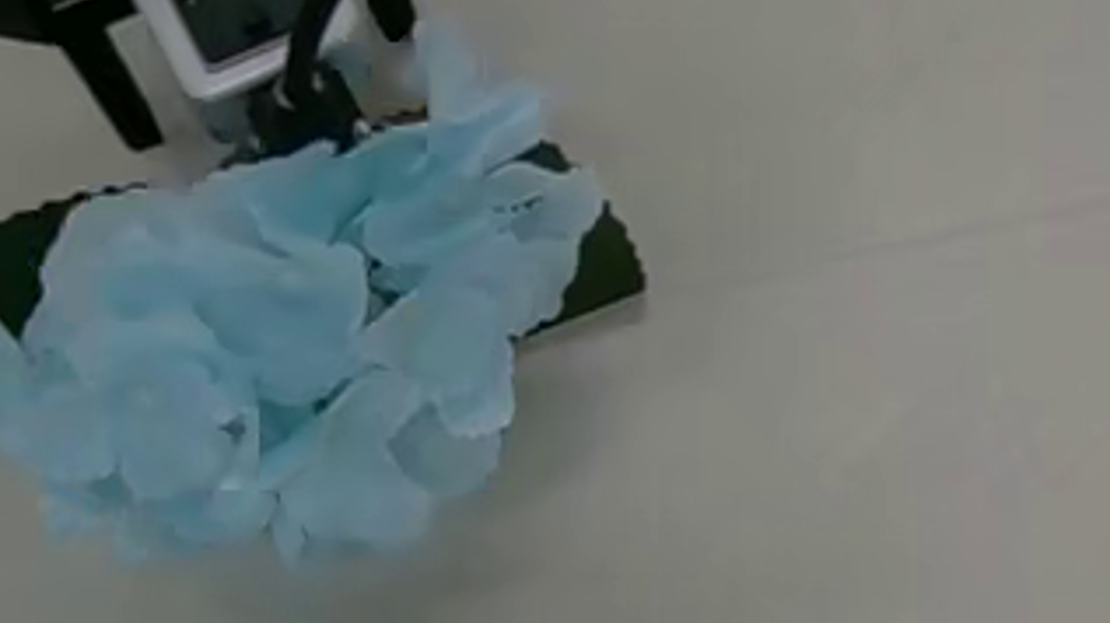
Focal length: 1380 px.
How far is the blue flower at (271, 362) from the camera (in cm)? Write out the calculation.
Physical size ≈ 13.5 cm
Edges: (18, 468), (590, 229)
Apparent size = √((590 - 18)² + (468 - 229)²) = 620 px
Distance from the camera = focal length × physical size / apparent size = 1380 × 13.5 / 620 = 30.0 cm
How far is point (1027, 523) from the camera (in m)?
0.357
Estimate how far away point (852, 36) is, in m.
0.406
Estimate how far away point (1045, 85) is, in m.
0.396
